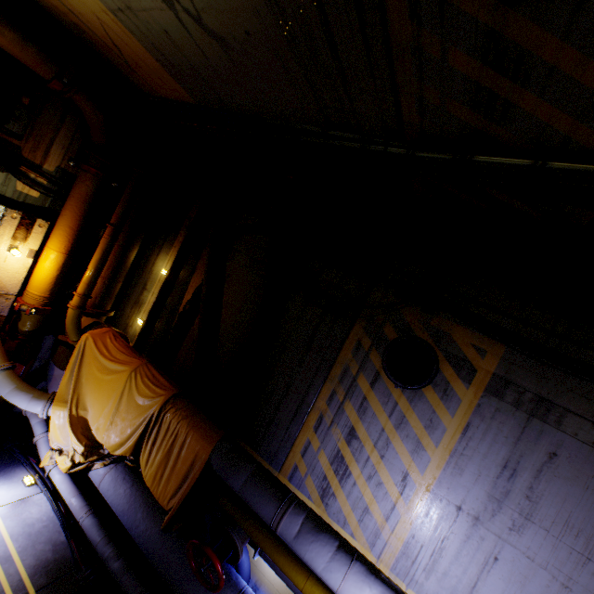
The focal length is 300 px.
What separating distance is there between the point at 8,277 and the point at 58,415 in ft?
8.95

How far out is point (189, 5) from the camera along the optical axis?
120 inches

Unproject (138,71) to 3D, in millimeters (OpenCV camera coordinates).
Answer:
(-2741, -3899, 5145)

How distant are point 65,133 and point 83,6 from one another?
237 centimetres

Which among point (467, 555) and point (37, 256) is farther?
point (37, 256)

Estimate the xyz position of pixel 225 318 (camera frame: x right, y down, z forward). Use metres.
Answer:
(-1.51, 0.46, 6.31)

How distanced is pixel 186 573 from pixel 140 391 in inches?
109

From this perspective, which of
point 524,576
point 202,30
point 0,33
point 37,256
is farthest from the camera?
point 37,256

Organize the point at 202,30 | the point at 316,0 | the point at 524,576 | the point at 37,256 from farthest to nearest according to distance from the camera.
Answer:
1. the point at 37,256
2. the point at 524,576
3. the point at 202,30
4. the point at 316,0

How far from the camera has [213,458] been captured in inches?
175

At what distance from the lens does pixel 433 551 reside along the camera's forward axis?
4137 mm

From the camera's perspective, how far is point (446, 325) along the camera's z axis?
4.55 meters

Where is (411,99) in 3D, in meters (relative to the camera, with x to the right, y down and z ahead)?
(1.11, -1.90, 2.87)

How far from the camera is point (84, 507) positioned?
15.8 feet

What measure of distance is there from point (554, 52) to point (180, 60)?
4.35 meters

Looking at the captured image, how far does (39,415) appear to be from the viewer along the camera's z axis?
5320 mm

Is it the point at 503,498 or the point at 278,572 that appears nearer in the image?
the point at 503,498

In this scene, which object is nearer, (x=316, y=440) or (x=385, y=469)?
(x=385, y=469)

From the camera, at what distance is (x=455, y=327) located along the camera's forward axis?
4500 mm

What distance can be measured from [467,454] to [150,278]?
7.42 metres

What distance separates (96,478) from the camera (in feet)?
17.3

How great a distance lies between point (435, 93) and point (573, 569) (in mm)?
5553

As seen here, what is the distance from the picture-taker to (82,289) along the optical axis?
5891 mm
